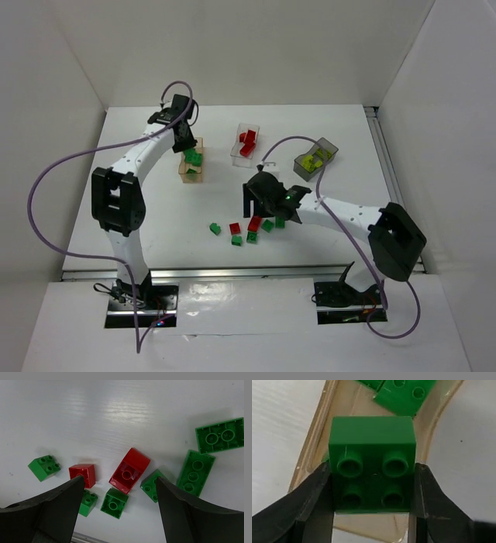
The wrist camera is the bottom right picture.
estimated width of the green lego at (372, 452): 3.3cm
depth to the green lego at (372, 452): 13.1cm
